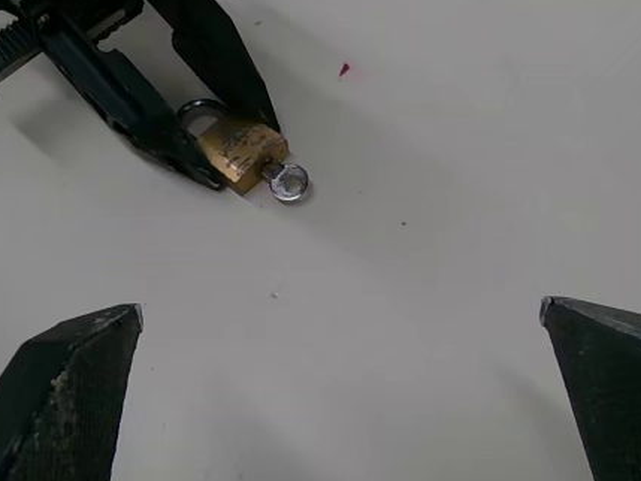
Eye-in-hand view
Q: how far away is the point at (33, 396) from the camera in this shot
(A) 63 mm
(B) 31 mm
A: A
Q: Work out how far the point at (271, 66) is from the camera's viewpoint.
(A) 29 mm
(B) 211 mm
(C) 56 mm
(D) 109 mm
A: B
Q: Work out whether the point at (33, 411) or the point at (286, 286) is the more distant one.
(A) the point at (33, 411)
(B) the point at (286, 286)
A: B
